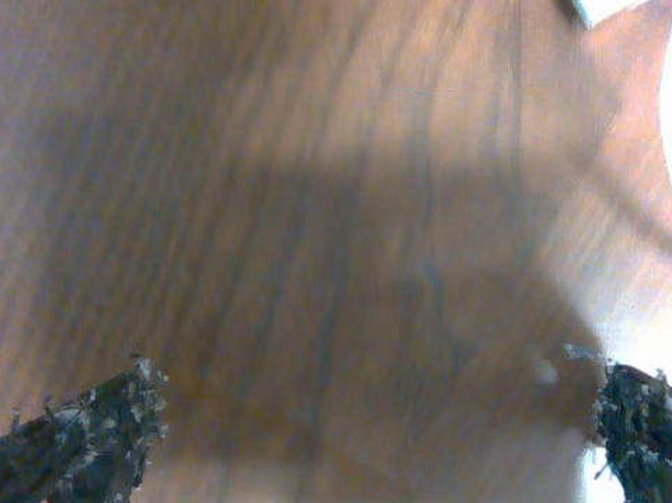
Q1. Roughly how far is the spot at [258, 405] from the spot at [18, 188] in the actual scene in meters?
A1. About 0.076 m

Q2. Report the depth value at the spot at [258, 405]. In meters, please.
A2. About 0.104 m

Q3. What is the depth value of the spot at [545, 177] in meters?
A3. About 0.096 m

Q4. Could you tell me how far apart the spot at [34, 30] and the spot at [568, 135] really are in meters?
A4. About 0.125 m

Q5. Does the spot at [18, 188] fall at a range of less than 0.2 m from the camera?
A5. Yes

